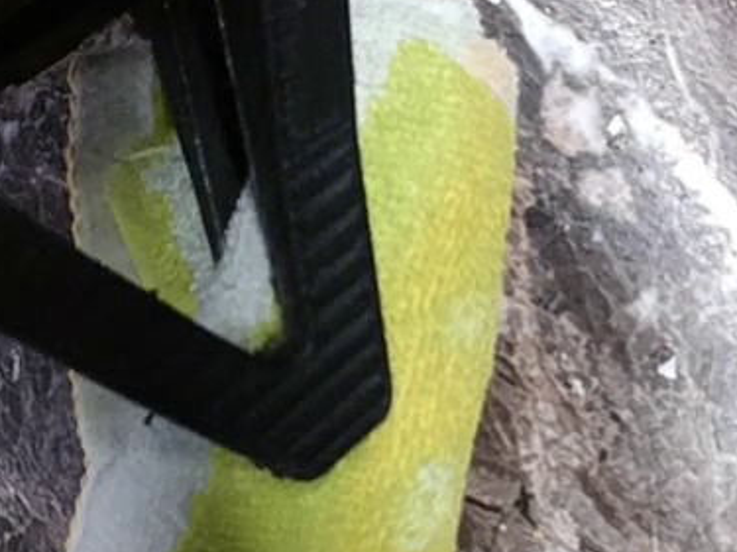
closer one (the surface at (197, 291), the surface at (547, 152)):
the surface at (197, 291)
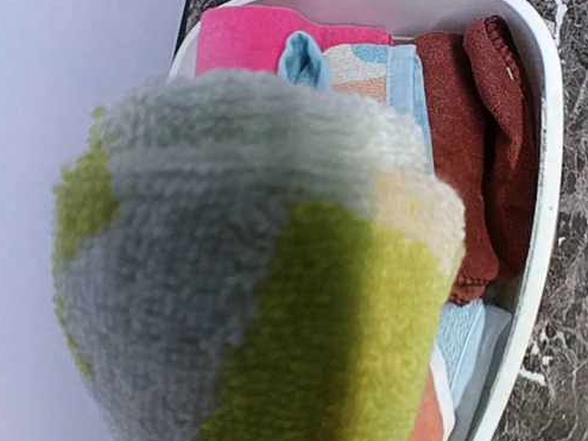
closer one (the surface at (532, 212), the surface at (6, 273)):
the surface at (532, 212)
